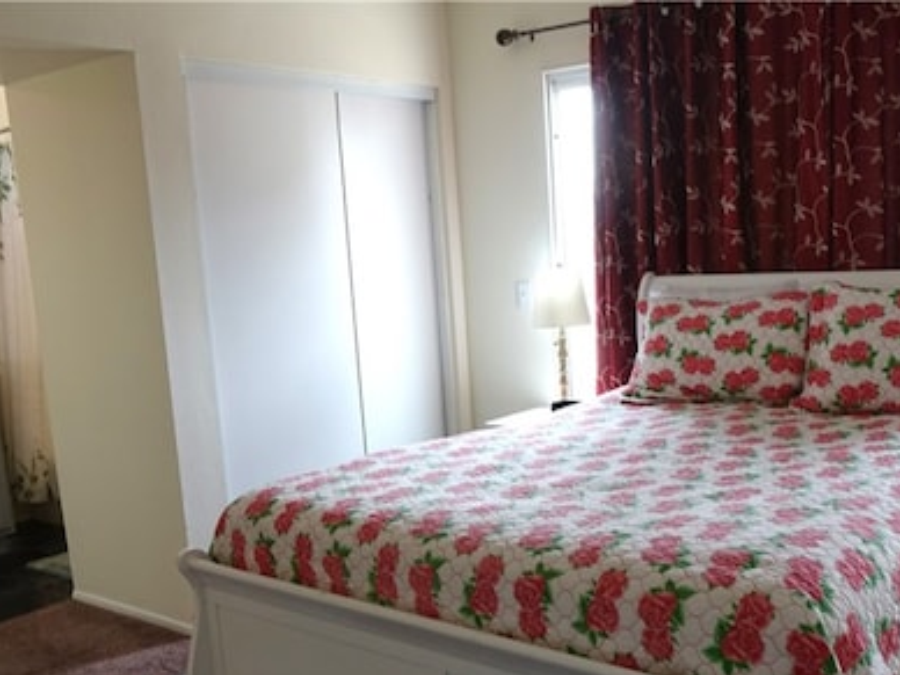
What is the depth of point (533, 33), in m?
4.230
